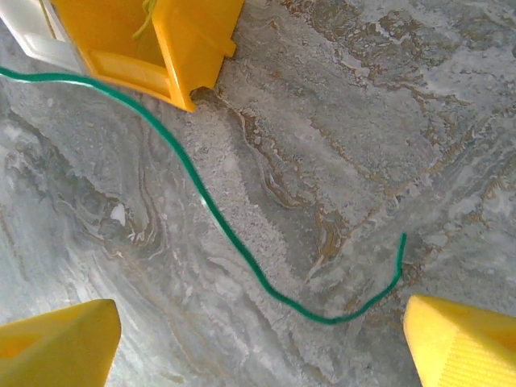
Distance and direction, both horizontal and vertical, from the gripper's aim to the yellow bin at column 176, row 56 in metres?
left 0.053 meters, then up 0.066 meters
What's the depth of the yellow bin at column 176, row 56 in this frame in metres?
0.199 meters
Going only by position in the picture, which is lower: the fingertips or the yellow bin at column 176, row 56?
the fingertips
